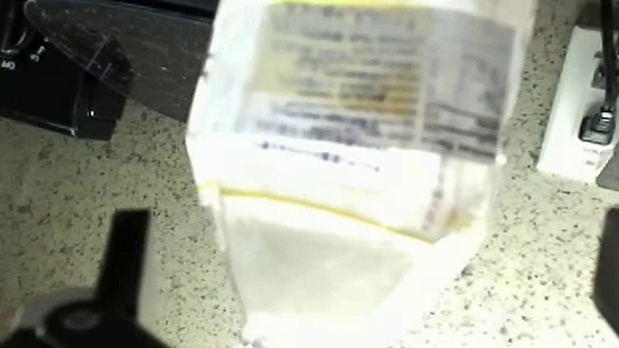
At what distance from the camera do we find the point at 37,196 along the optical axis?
2.317 feet

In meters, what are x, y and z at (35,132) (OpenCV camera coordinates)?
(-0.248, -0.037, 0.718)

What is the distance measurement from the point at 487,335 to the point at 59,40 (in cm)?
36.4

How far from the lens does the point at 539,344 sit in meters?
0.597

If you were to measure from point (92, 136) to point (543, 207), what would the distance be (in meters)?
0.339

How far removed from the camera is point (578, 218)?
0.606 meters

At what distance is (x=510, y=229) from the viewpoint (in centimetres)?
61.5

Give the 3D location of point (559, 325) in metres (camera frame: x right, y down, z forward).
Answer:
(0.174, 0.106, 0.596)

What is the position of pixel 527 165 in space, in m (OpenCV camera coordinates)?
(0.159, -0.007, 0.620)

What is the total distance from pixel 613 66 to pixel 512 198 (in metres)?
0.117

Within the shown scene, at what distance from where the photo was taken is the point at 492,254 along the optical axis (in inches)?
24.19

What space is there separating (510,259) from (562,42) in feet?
0.547

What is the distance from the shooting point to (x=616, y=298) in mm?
161

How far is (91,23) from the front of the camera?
1.460 feet

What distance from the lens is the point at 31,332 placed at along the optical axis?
4.48 inches

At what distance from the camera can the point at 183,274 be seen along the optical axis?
664 millimetres
